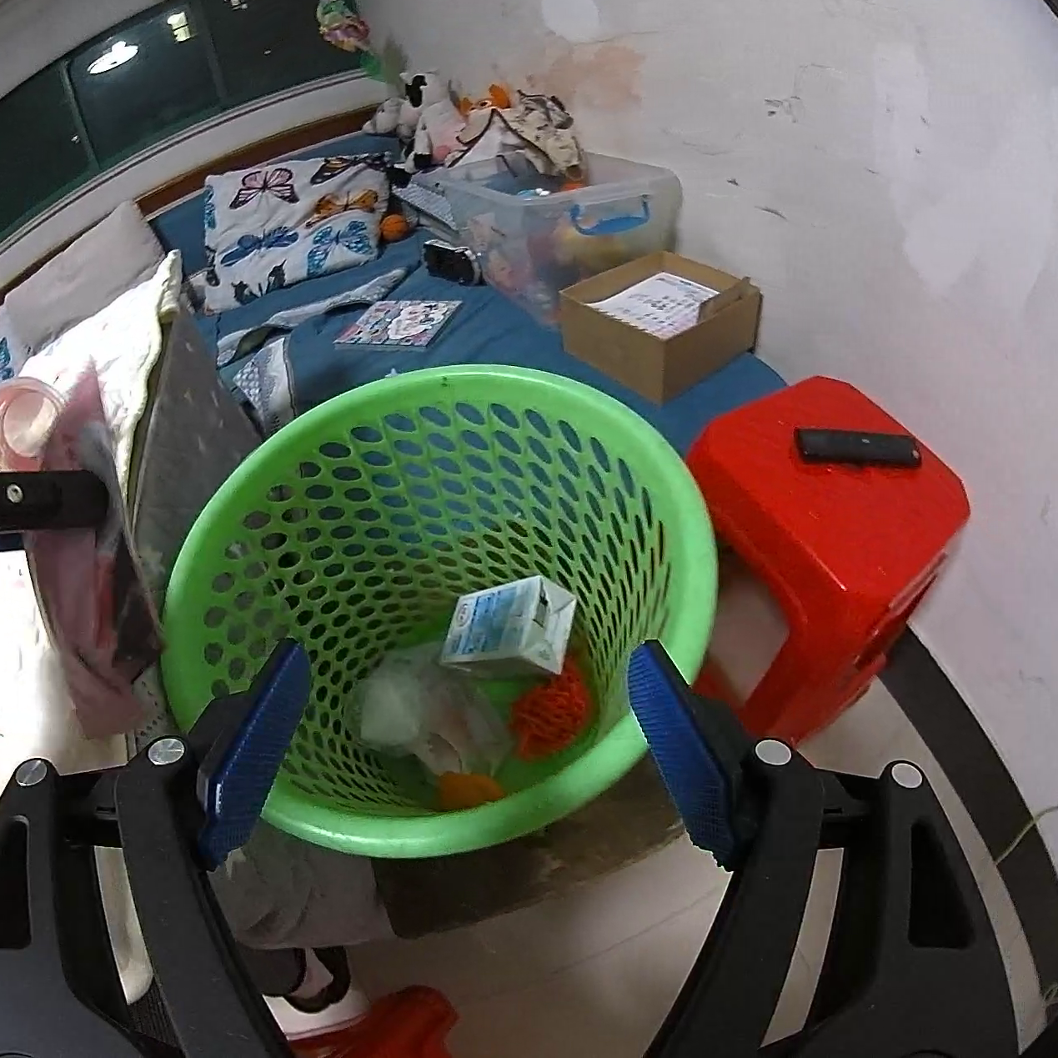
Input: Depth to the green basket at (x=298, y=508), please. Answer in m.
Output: 0.327 meters
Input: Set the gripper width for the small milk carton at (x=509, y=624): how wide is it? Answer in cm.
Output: 7.5 centimeters
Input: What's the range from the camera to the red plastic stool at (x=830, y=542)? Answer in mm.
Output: 378 millimeters
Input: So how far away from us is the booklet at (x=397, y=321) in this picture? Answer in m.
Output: 0.949 meters
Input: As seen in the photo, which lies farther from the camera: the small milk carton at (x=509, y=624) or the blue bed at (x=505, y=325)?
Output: The blue bed
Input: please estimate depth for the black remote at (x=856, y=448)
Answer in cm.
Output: 41.8 centimeters
